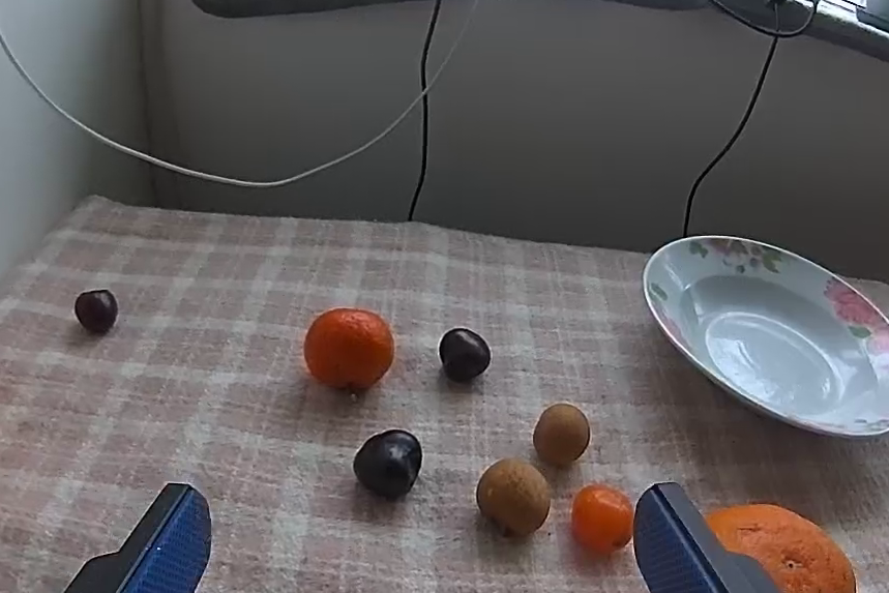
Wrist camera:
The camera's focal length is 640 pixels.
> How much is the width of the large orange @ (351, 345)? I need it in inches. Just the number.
1.6
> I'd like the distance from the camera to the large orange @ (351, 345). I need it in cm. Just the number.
27.8
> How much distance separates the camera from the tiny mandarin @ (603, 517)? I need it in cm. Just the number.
22.6
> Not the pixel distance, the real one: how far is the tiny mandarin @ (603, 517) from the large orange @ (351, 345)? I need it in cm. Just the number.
12.9
